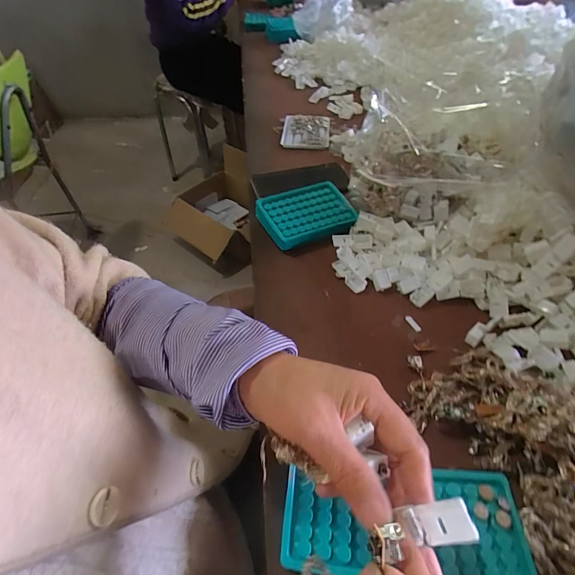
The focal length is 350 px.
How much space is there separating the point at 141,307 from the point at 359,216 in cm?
33.7

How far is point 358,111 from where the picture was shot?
84.3 centimetres

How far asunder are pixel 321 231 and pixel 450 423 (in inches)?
11.90

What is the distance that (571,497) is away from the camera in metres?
0.28

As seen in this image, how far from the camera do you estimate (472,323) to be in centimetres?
42.5

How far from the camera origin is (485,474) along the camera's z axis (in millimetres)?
300

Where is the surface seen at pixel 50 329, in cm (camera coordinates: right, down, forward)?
(-15.2, 2.8, 22.5)

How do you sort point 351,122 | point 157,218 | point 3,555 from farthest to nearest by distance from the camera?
1. point 157,218
2. point 351,122
3. point 3,555

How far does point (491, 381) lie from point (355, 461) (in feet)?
0.80

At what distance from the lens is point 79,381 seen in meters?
0.23

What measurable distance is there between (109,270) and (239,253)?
123.9cm

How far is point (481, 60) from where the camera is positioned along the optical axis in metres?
0.77

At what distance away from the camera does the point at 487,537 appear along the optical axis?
0.27 meters

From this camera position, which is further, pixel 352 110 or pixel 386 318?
pixel 352 110

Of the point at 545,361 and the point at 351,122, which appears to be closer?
the point at 545,361

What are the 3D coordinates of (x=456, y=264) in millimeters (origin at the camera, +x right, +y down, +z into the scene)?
(216, -28, 459)

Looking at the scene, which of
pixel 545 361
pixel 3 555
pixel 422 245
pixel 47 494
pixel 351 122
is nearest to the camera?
pixel 3 555

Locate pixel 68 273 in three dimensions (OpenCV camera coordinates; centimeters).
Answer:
(-18.8, -1.1, 30.3)

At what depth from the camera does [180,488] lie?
0.930 ft

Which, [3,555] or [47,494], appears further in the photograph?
[47,494]

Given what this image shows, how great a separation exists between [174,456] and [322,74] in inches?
41.18

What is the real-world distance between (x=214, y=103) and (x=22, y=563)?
199.8cm

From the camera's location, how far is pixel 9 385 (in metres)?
0.19
